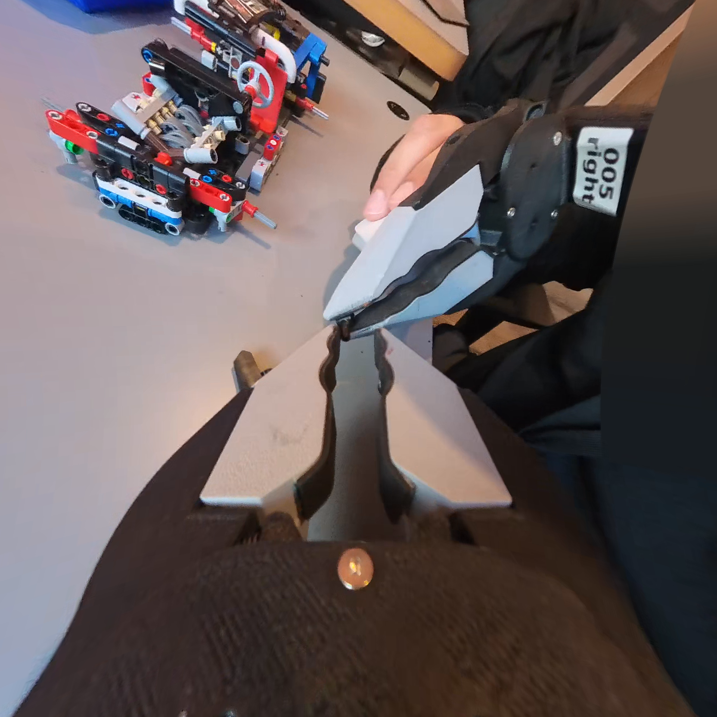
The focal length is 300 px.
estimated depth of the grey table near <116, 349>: 5.6 inches
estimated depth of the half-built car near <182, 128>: 6.8 inches
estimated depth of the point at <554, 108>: 33.3 inches
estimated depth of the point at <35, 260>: 5.6 inches
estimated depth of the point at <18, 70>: 7.1 inches
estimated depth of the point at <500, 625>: 1.7 inches
